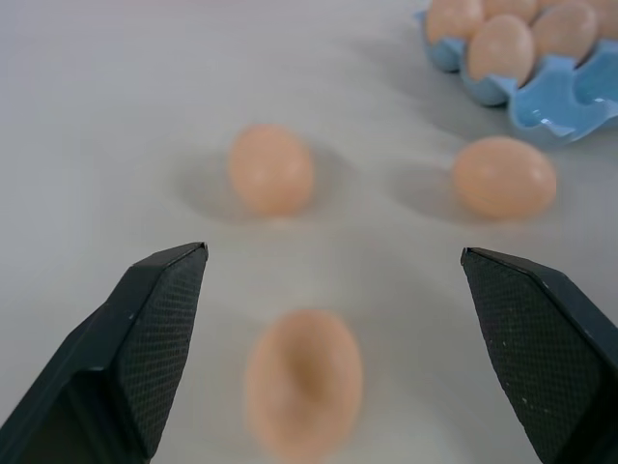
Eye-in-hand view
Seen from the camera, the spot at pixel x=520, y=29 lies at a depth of 0.255 m.
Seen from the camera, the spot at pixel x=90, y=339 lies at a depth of 0.061 m.
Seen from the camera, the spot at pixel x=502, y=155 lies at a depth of 0.189 m.
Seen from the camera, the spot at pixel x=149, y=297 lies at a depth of 0.068 m.
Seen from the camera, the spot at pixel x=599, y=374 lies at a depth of 0.058 m.
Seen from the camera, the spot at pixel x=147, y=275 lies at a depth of 0.073 m.
